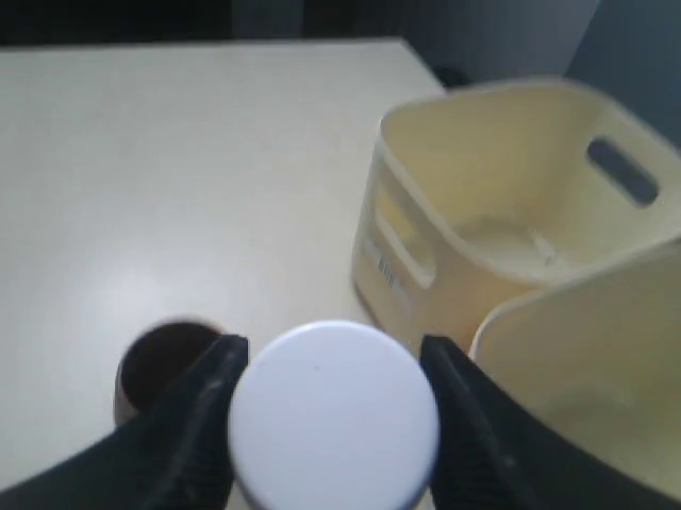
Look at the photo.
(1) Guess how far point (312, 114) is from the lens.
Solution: ~64.9 cm
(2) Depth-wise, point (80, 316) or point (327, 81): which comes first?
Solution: point (80, 316)
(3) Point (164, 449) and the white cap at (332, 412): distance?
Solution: ~2.6 cm
